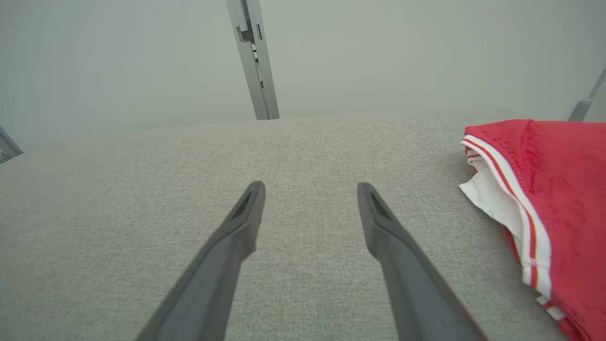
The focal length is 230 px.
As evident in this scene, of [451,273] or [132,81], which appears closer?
[451,273]

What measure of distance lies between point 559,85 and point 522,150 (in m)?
0.721

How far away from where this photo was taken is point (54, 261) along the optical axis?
0.215 meters

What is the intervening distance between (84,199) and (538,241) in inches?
17.99

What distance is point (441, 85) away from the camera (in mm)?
645

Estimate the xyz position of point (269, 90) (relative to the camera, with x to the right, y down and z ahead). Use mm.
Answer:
(-96, -233, 690)

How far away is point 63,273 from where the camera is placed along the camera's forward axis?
0.203 m

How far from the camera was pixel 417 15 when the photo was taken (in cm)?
55.7

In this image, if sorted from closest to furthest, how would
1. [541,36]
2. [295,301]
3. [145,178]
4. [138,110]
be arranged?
1. [295,301]
2. [145,178]
3. [541,36]
4. [138,110]

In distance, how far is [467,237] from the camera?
0.188 m

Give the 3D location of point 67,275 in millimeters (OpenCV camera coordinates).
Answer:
(-212, 97, 201)

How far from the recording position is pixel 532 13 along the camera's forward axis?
0.531 meters

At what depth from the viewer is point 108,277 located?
0.195 m

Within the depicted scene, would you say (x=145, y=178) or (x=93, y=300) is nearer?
(x=93, y=300)

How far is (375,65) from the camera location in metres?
0.630

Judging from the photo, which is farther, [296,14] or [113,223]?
[296,14]

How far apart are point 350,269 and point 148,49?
2.501ft

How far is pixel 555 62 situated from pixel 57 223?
108.2cm

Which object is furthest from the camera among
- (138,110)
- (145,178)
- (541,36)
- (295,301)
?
(138,110)

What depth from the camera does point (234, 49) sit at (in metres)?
0.629

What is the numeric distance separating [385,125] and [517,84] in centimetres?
57.5

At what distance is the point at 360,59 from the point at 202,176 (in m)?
0.532

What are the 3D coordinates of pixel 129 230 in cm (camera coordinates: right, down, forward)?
(-17.5, 6.3, 23.3)
